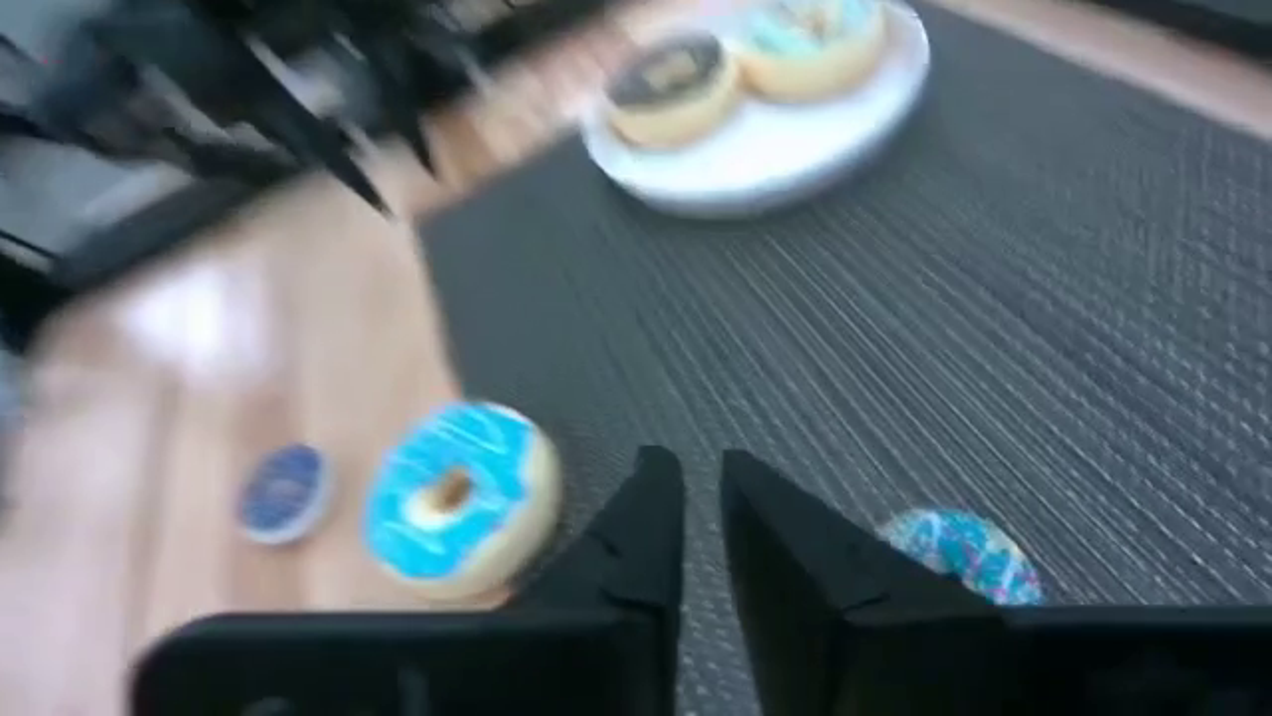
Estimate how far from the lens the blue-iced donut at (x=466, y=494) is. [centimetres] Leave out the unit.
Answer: 25.9
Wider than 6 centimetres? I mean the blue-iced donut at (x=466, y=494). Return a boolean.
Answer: True
